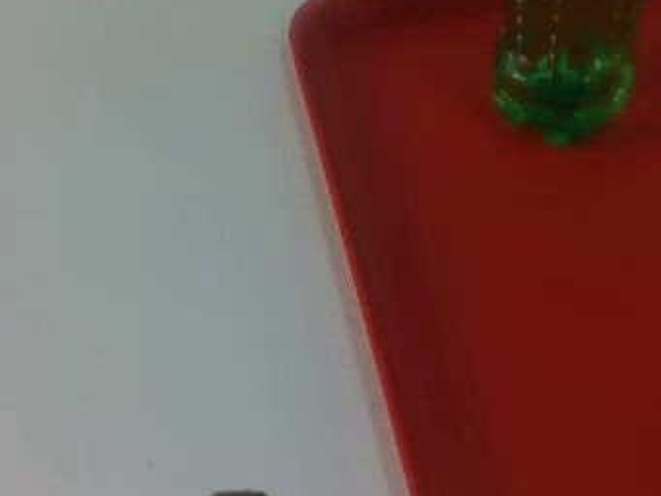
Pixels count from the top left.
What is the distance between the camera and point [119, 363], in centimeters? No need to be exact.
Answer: 47 cm
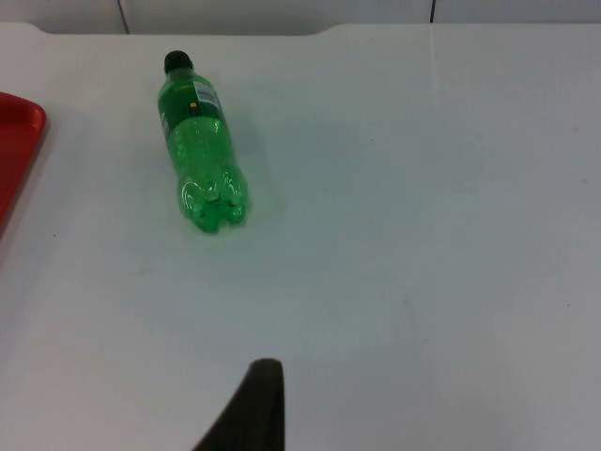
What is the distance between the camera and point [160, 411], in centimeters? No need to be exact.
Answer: 41 cm
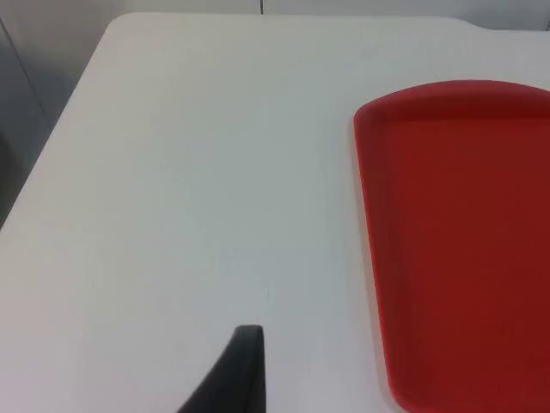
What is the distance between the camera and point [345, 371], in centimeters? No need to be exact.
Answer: 41 cm
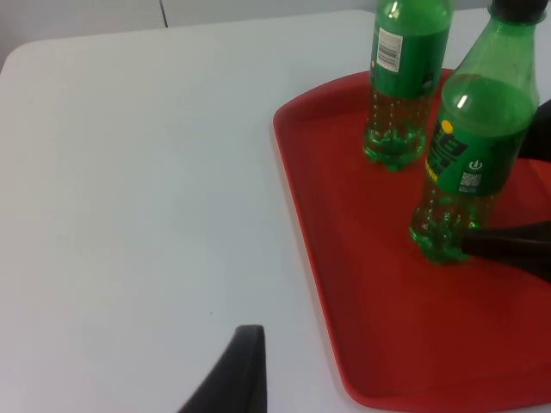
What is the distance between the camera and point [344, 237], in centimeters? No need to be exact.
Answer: 49 cm
